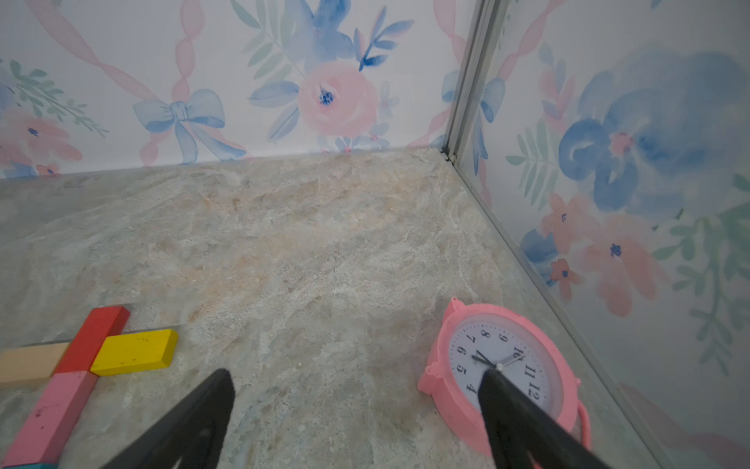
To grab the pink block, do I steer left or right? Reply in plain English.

For the pink block, it's left.

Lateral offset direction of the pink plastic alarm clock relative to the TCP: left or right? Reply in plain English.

Looks like right.

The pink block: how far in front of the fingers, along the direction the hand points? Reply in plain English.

Approx. 8.8 centimetres.

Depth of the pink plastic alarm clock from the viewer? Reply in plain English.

About 24.1 centimetres from the camera.

